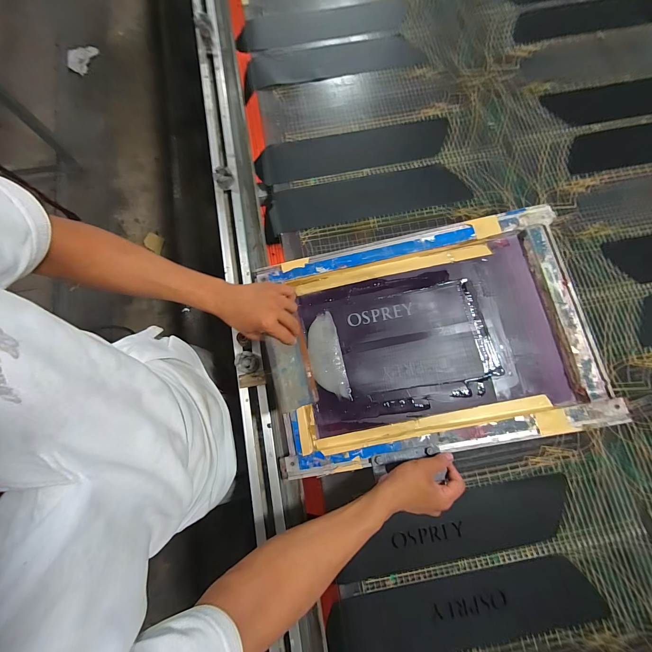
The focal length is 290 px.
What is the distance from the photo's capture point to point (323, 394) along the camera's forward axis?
21.49 inches

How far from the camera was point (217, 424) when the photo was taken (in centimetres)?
53.9

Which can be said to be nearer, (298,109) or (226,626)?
(226,626)

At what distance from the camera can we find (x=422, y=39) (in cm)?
74.7

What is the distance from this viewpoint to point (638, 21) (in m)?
0.755

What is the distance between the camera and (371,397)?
1.751 ft

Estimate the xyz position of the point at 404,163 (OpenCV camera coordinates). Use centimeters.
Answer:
(18.0, -37.1, 65.8)

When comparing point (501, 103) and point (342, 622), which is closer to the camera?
point (342, 622)

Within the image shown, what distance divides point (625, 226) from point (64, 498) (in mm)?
992

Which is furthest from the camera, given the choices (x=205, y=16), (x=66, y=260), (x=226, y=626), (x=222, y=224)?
(x=205, y=16)

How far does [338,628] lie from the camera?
0.548 meters

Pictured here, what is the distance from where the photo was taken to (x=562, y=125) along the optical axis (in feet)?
2.234

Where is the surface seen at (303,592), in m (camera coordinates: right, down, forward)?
(-0.025, 0.292, 0.315)

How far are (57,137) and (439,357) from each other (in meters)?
2.139

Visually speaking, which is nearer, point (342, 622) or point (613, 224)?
point (342, 622)

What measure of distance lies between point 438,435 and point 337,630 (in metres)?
0.429

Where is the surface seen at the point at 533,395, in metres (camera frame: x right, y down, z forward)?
(0.364, 0.122, 0.505)

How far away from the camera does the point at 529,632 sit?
0.466 meters

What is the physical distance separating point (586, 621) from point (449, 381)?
43.4 centimetres

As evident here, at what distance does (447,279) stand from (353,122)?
0.452 m

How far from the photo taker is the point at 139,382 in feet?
1.175

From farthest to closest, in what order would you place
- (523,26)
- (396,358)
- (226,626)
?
(523,26) → (396,358) → (226,626)

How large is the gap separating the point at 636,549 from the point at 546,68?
1040mm
